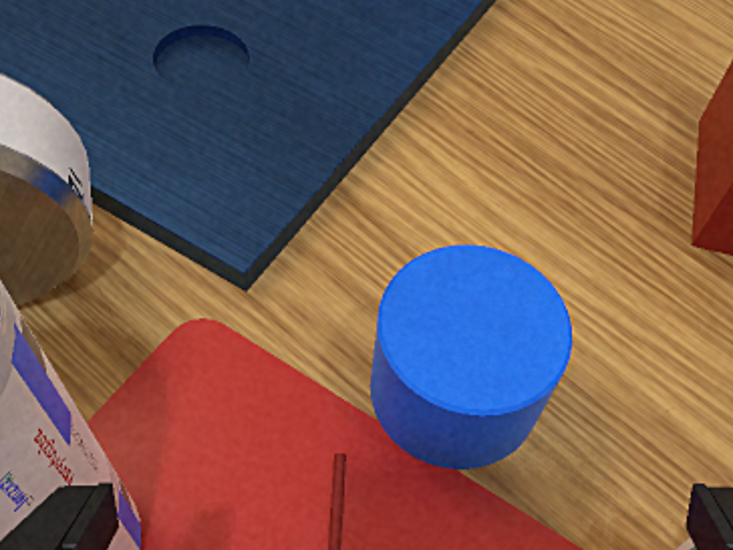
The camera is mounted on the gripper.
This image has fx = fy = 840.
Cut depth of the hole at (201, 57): 0.5 centimetres
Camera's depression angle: 56 degrees
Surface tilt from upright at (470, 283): 90 degrees
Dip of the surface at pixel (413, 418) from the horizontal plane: 90 degrees
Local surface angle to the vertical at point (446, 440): 0 degrees
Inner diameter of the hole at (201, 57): 3.7 centimetres
